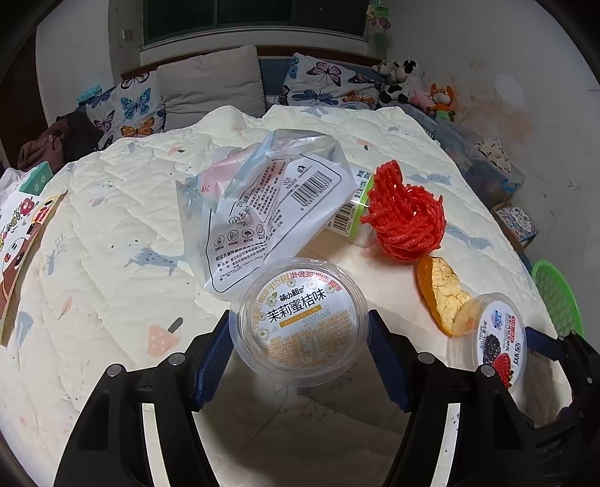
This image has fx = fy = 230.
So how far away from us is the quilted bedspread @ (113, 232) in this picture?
18.0 cm
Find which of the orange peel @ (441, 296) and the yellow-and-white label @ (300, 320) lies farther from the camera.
the orange peel
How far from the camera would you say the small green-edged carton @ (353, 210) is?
16.3 cm
